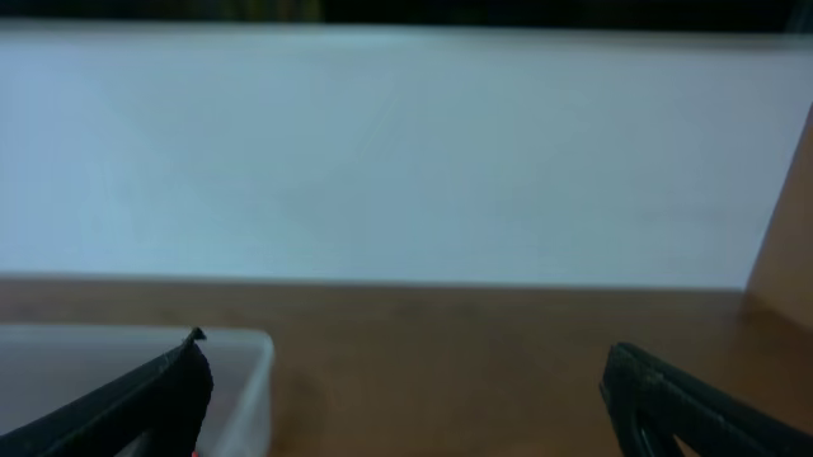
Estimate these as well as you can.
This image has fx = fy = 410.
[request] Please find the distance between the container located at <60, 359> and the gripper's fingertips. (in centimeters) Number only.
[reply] 40.6
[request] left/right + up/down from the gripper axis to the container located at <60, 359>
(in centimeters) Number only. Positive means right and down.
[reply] (-30.1, 18.3)
